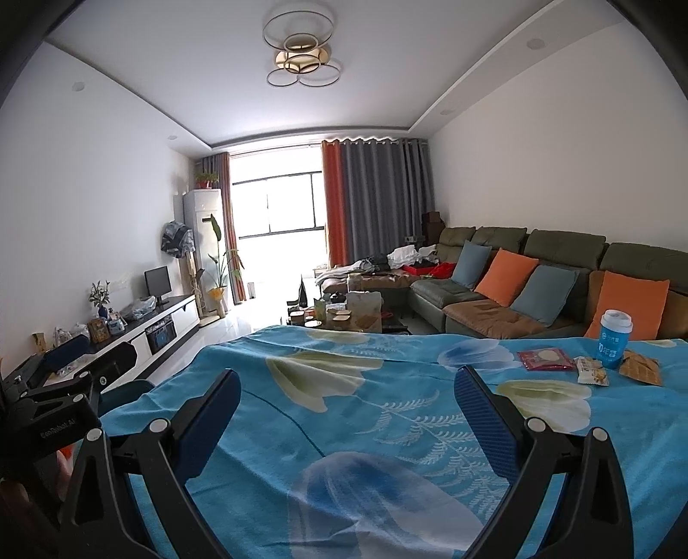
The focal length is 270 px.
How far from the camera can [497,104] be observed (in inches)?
69.15

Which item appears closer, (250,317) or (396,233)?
(250,317)

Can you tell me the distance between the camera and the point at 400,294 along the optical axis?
97.87 inches

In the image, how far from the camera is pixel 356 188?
11.853 ft

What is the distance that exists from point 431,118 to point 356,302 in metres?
2.943

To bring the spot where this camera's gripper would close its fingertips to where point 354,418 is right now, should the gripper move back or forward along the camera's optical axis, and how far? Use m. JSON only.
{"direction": "forward", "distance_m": 0.126}

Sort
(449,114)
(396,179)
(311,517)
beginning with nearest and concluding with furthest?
(311,517) → (449,114) → (396,179)

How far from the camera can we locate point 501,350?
0.354 metres

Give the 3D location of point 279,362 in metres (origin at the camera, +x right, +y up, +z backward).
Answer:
(-0.094, -0.091, -0.352)

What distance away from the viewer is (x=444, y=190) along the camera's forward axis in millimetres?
3321

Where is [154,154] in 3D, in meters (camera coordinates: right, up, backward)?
(-2.299, 1.704, -2.171)

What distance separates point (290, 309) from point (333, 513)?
140.4 cm

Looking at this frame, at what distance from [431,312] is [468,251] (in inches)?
28.52

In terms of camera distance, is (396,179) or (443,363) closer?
(443,363)

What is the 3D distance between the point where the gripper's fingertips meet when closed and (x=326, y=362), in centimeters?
25.1

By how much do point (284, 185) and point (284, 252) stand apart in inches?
42.50

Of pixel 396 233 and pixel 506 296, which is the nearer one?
pixel 506 296

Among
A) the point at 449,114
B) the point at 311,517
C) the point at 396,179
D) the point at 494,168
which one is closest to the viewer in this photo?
the point at 311,517

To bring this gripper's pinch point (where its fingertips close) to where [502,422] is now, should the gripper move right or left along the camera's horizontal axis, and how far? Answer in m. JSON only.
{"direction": "right", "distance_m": 0.048}

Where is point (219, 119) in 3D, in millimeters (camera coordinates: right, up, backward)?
(-1480, 2057, -2279)

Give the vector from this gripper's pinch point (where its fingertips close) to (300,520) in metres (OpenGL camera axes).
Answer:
(-0.035, -0.125, -0.009)

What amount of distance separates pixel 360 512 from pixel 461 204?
11.155 ft

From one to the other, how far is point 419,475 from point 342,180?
3.858 metres

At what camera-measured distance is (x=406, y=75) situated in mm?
1800

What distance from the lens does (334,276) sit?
2850 mm

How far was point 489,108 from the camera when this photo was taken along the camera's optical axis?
6.184 ft

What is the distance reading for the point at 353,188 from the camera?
360.5 cm
